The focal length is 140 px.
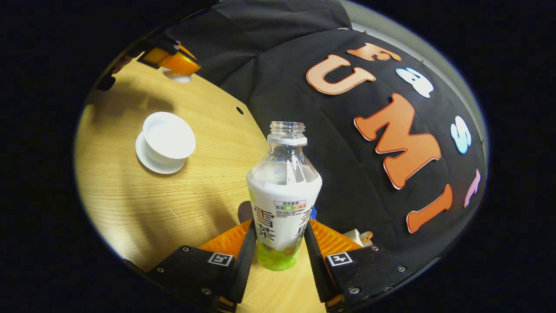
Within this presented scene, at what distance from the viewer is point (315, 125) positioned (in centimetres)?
57.8

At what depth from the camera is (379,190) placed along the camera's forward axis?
1.449ft

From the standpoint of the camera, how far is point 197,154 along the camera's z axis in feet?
1.00

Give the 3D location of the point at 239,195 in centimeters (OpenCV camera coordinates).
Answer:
(-10.1, 10.5, 34.0)

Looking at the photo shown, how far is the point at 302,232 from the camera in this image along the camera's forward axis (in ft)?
0.40

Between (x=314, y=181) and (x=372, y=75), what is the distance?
731mm

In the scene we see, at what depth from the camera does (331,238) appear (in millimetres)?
100

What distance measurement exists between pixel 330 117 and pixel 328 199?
15.77 inches

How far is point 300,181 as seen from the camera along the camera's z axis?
0.309 feet

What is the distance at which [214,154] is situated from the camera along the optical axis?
1.177 ft

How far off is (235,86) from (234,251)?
0.98m

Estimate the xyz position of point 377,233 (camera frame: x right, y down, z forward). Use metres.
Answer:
(0.433, 0.369, 0.418)

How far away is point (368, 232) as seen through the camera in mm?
410

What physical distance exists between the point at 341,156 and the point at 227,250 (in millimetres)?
542

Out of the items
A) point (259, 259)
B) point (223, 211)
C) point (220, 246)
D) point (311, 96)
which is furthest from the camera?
point (311, 96)

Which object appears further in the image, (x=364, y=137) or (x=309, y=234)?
(x=364, y=137)

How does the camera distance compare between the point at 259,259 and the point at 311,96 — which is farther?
the point at 311,96
